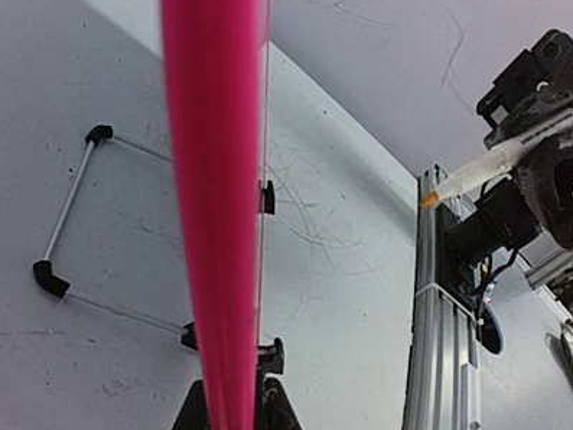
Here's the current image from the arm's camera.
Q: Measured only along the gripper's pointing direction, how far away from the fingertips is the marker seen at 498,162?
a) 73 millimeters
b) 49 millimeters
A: a)
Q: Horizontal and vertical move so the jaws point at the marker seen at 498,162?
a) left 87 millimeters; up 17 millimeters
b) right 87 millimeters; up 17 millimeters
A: b)
